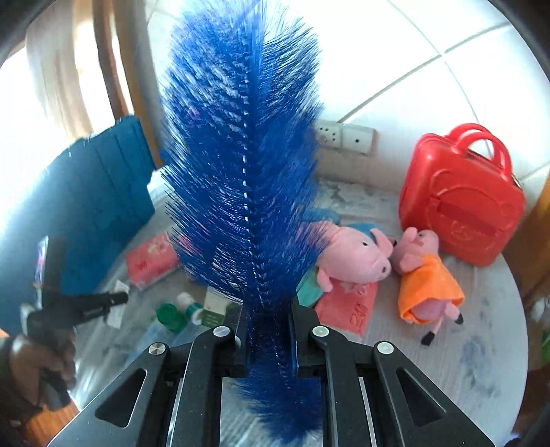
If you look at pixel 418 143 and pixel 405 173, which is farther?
pixel 405 173

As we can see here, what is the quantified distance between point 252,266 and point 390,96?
521mm

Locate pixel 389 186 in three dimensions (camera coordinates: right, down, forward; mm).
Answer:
(330, -134, 514)

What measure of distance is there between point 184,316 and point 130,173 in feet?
1.126

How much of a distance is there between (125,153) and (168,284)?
0.309 metres

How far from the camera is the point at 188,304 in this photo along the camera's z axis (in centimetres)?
33.1

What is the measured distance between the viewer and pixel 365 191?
51.7cm

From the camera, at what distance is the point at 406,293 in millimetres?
282

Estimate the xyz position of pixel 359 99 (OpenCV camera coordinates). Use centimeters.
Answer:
(21.5, -32.9, 40.3)

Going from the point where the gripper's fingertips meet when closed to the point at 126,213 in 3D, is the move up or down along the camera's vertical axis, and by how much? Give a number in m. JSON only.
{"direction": "up", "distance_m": 0.090}

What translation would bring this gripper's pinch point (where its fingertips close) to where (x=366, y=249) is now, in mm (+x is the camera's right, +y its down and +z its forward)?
(110, -20, 101)

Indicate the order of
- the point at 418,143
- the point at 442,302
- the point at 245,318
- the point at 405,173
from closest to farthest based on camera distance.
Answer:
1. the point at 245,318
2. the point at 442,302
3. the point at 418,143
4. the point at 405,173

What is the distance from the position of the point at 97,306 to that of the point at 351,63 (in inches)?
26.36

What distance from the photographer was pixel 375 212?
458 millimetres

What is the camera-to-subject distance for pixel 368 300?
25.4 cm

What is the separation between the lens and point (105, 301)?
0.215 m

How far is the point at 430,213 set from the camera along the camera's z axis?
1.050 feet

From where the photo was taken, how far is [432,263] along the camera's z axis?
268 mm

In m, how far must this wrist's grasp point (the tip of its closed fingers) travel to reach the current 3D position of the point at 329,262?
0.146

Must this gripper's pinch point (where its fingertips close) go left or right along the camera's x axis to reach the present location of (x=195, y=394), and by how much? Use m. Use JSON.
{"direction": "left", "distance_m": 0.021}

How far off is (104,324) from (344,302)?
1.470ft

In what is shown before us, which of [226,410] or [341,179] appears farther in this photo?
[341,179]

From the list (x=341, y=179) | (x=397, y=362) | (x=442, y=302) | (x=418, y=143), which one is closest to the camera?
(x=397, y=362)

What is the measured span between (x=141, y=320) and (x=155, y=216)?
12.22 inches

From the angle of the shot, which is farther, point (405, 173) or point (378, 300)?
point (405, 173)

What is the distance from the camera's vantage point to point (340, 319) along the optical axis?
24.3 cm

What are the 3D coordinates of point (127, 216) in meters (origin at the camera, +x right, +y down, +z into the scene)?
(-0.354, -0.047, 0.432)
